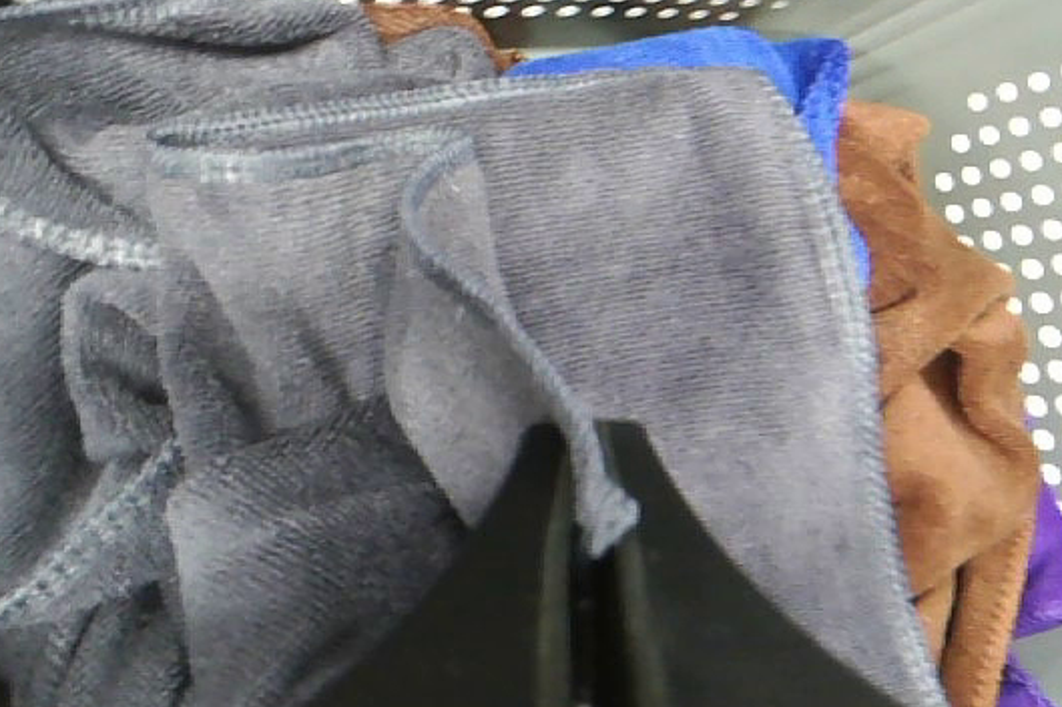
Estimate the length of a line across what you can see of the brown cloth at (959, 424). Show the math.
Actual span: about 14.8 cm
Edges: (907, 112), (1001, 668)
Span in the image = sqrt((1001 - 907)^2 + (668 - 112)^2) = 564 px
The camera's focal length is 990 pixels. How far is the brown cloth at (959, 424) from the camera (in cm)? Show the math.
Depth = focal length * actual span / span in the image = 990 * 14.8 / 564 = 26.0 cm
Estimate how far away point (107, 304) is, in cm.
18.0
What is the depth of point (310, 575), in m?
0.158
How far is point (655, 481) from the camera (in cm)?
10.0
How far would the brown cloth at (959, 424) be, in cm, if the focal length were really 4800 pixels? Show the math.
Depth = focal length * actual span / span in the image = 4800 * 14.8 / 564 = 126.0 cm
